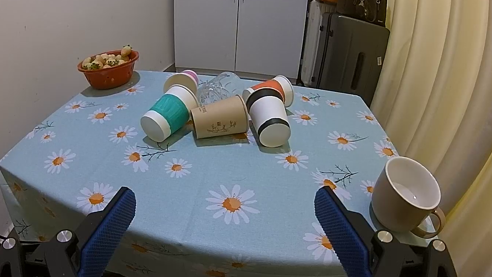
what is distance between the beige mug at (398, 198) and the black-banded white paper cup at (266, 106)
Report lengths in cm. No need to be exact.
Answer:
25
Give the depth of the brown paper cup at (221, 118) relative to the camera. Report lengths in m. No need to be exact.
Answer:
0.37
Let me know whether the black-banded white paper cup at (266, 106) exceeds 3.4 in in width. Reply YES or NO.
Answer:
NO
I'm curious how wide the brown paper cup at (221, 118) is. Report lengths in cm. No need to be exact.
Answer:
6
